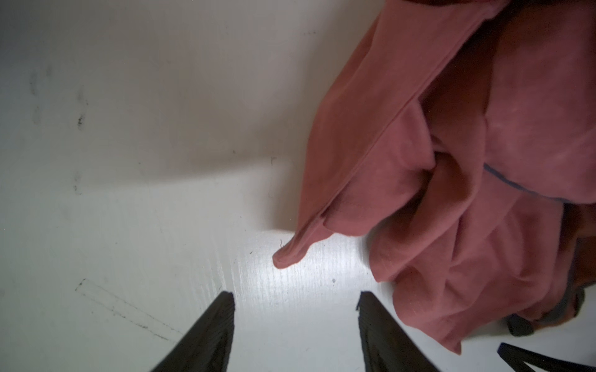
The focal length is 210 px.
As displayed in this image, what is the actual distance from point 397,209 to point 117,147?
0.670ft

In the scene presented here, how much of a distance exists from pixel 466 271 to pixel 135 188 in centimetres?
28.5

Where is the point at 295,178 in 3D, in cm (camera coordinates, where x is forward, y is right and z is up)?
(16.3, -0.2, 0.5)

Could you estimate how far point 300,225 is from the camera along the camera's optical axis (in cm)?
13.9

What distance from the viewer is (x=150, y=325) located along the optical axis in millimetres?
171

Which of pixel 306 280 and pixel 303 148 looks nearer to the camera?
pixel 303 148

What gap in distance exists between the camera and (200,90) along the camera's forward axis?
0.143 m

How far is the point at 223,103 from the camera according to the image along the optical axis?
0.479 ft

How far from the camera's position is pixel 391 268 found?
6.60 inches

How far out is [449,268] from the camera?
0.173m

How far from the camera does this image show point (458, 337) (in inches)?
8.37

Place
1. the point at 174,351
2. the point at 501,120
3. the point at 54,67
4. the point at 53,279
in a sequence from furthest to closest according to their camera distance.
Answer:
the point at 53,279, the point at 54,67, the point at 501,120, the point at 174,351

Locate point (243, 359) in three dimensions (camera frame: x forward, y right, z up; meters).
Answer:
(0.187, -0.049, -0.147)

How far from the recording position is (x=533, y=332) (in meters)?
0.221

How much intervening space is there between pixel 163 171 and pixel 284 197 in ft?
0.295

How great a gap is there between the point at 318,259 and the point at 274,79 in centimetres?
13.8

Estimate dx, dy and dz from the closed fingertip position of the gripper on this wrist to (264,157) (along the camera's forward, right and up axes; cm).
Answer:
(6.3, -2.4, 7.1)

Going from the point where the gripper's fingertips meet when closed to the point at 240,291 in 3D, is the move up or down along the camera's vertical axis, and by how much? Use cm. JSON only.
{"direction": "down", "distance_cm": 3.2}

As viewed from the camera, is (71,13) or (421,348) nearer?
(71,13)

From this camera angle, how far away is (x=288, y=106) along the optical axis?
151 millimetres

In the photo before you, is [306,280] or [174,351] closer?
[174,351]

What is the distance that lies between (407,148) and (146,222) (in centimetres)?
19.3

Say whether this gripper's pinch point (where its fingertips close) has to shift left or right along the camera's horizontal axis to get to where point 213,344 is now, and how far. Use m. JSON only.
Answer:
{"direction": "left", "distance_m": 0.028}

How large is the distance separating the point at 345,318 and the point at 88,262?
0.701 feet

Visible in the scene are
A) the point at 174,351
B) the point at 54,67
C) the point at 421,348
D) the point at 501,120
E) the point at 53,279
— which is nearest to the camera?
the point at 174,351

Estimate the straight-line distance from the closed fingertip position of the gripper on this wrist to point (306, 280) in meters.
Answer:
0.091

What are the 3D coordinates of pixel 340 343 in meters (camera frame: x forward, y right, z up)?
(0.198, 0.041, -0.140)
